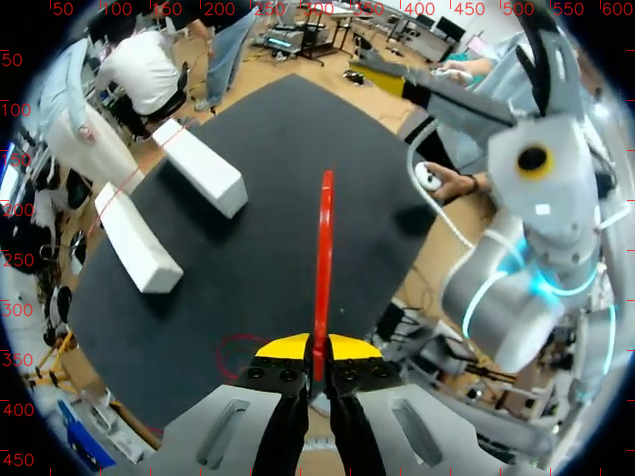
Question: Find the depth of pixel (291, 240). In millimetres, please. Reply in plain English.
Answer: The camera is 440 mm from pixel (291, 240).

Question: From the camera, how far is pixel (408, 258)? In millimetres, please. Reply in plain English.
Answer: Pixel (408, 258) sits about 487 mm away.

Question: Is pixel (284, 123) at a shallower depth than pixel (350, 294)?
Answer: No

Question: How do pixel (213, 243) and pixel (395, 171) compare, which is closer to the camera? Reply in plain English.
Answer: pixel (213, 243)

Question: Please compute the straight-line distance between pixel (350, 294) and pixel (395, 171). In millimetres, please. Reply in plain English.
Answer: approx 361 mm

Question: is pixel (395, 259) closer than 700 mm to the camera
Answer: Yes

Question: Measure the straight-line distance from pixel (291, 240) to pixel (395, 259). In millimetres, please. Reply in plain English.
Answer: About 246 mm.

